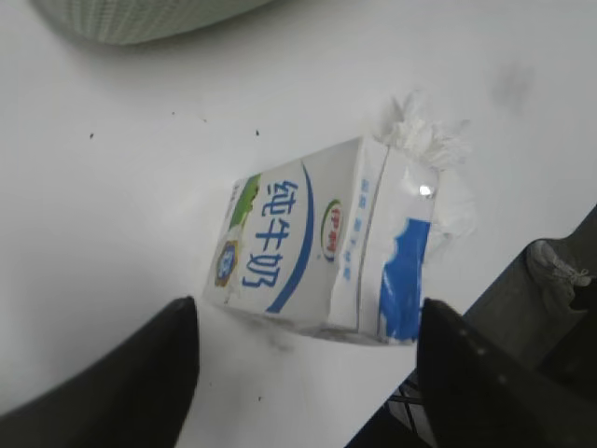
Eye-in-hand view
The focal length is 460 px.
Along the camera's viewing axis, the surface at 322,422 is 25.0 centimeters out.
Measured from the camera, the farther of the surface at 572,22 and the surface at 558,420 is the surface at 572,22.
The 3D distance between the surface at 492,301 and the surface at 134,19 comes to 156.7 centimeters.
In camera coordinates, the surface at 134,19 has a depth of 17.4 centimeters.
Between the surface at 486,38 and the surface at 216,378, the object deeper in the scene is the surface at 486,38.
